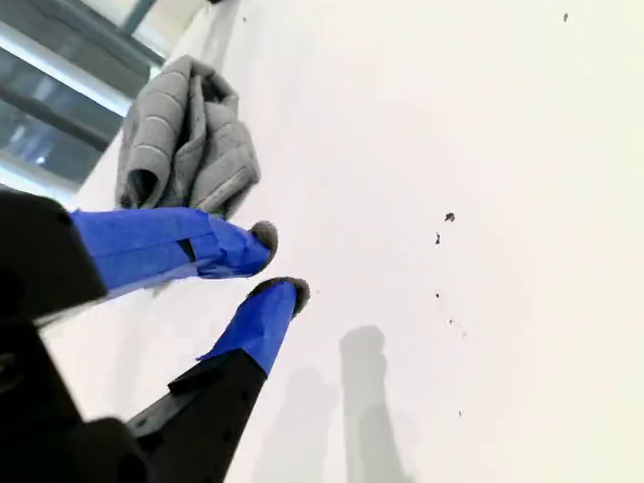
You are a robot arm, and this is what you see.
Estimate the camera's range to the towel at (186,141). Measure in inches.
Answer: Approximately 12.9 in
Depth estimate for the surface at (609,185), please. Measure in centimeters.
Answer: Approximately 12.2 cm
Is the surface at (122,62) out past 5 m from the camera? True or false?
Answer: False
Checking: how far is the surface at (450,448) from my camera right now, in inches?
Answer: Approximately 4.9 in
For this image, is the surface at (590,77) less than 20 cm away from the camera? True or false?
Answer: True
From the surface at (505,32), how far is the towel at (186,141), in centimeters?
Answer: Approximately 22.7 cm
